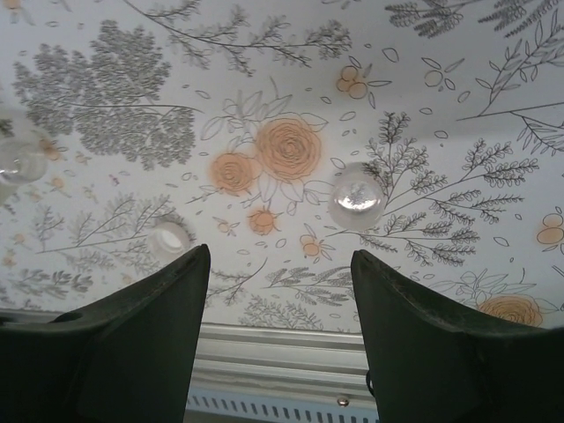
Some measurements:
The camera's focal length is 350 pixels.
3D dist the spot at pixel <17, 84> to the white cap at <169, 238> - 14.4 cm.
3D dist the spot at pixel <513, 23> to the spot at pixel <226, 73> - 14.1 cm.
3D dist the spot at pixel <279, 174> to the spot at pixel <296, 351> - 16.2 cm.
